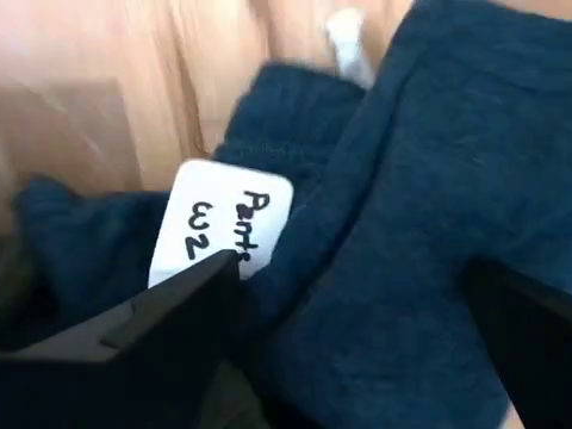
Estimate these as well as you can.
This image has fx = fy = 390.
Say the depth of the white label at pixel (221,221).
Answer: 11.2 cm.
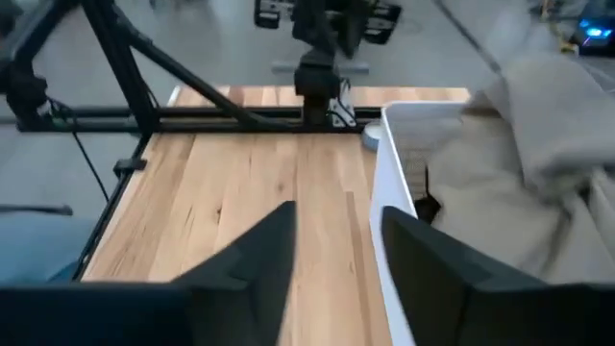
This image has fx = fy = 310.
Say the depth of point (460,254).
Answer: 7.0 cm.
